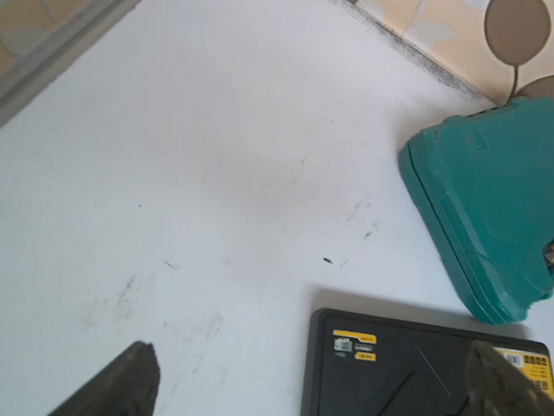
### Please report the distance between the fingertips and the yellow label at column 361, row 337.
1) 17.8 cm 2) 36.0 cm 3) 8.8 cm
1) 17.8 cm

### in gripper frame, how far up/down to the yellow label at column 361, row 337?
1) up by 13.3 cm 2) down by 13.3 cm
2) down by 13.3 cm

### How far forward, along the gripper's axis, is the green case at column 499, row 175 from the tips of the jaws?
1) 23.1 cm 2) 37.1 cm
1) 23.1 cm

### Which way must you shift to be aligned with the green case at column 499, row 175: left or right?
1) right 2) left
1) right

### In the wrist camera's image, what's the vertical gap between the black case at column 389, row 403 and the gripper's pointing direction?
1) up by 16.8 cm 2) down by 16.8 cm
2) down by 16.8 cm

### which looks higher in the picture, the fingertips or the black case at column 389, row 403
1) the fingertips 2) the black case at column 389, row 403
1) the fingertips

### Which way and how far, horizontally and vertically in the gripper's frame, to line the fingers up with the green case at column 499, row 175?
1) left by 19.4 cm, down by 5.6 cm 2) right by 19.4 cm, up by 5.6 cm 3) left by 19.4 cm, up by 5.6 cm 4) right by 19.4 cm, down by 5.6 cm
4) right by 19.4 cm, down by 5.6 cm

